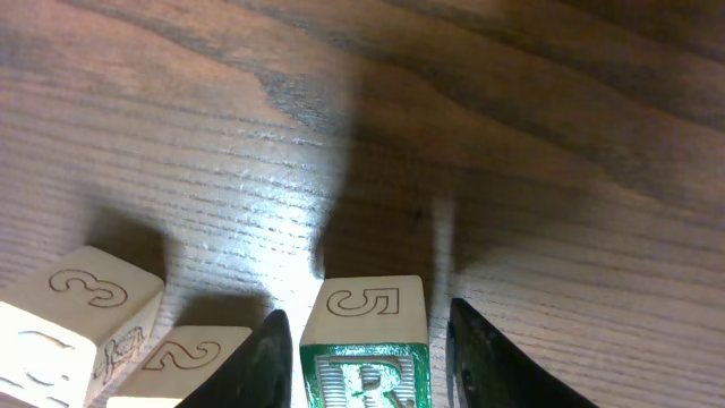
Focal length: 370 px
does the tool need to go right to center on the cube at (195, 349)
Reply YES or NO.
NO

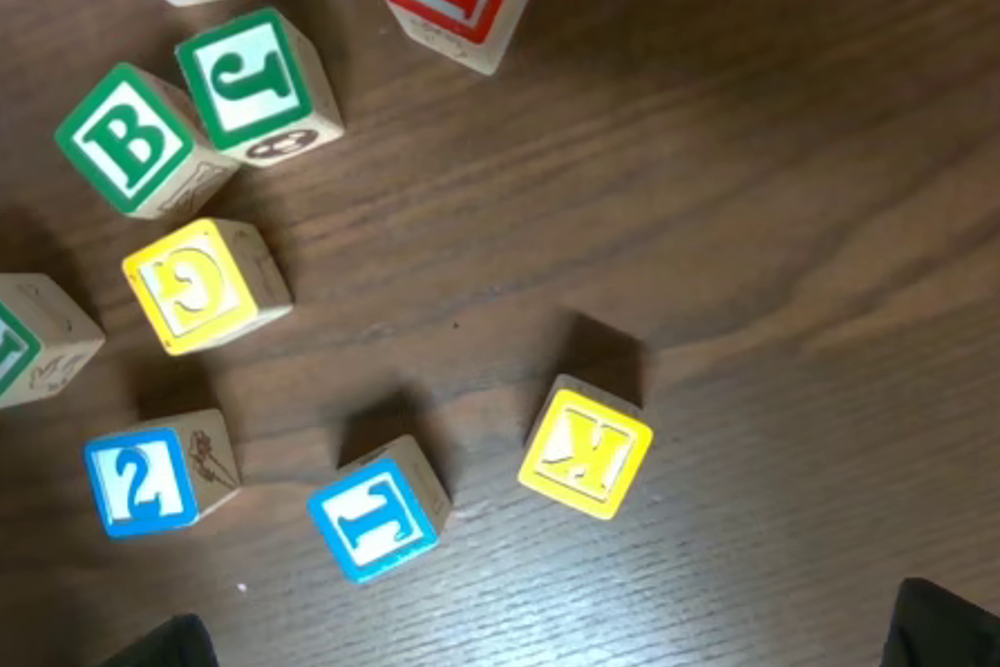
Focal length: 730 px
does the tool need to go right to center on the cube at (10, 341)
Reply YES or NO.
NO

